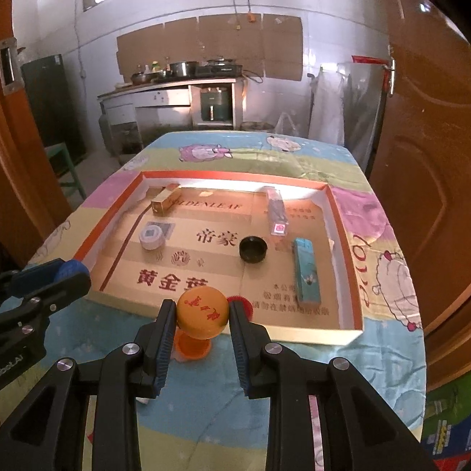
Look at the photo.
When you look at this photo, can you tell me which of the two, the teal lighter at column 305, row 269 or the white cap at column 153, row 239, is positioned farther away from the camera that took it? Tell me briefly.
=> Looks like the white cap.
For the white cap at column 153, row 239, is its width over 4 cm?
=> no
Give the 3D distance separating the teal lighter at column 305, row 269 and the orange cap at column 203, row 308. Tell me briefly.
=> Looks like 13.9 cm.
